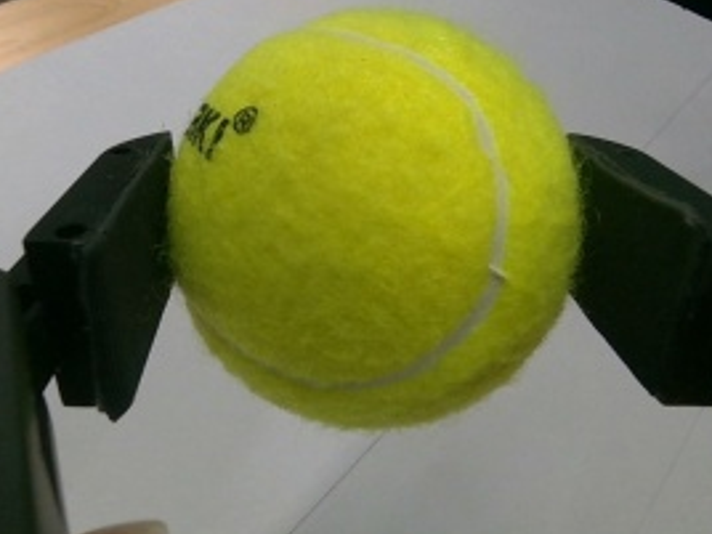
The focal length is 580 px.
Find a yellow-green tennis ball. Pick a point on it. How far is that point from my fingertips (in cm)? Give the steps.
Where the fingertips would meet: pixel (354, 198), depth ≈ 10.8 cm
Yellow-green tennis ball: pixel (373, 203), depth ≈ 6.2 cm
Forward = object depth − fingertip depth = 6.2 − 10.8 = -4.6 cm
Right of the fingertips ≈ 0.0 cm
Down from the fingertips ≈ 0.2 cm
Distance = √(forward² + right² + down²) = √((-4.6)² + 0.0² + 0.2²) = 4.6 cm
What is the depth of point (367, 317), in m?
0.064
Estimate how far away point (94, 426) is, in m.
0.222
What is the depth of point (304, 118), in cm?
6.4
